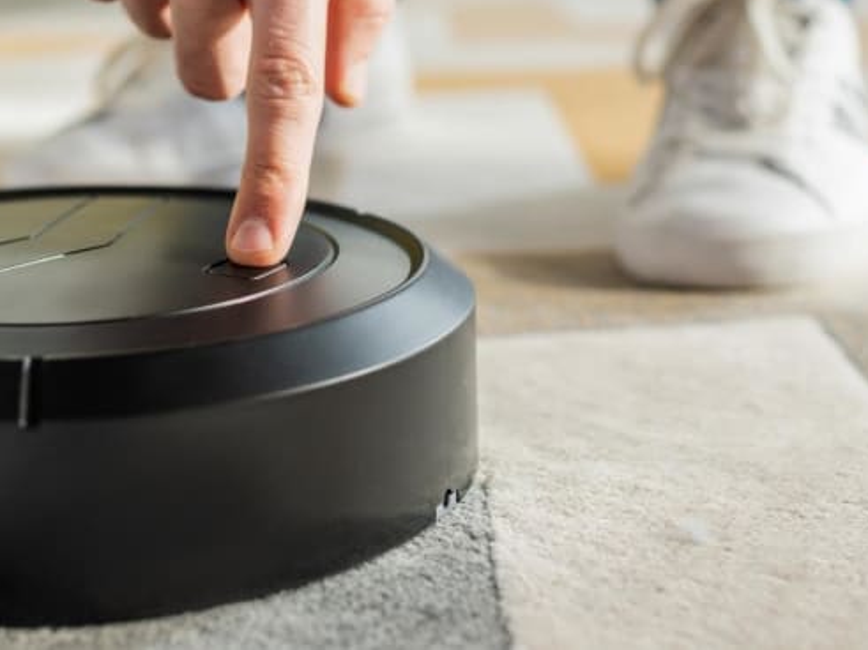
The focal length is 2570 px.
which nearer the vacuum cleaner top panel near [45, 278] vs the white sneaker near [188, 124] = the vacuum cleaner top panel
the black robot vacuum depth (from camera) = 86.4 centimetres
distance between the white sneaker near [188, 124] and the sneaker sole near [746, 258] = 37.3 centimetres
